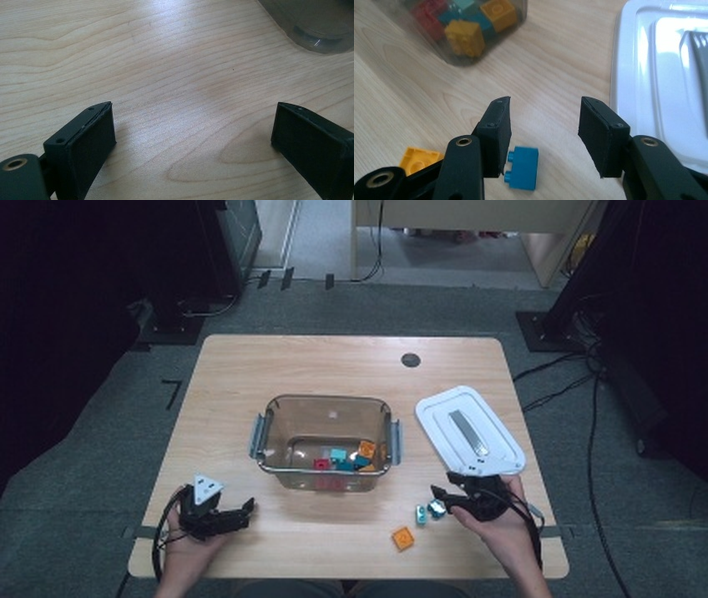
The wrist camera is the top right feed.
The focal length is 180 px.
Query: What's the camera depth reading for the blue brick at column 523, row 166? Answer in inches. Round it.
Result: 6
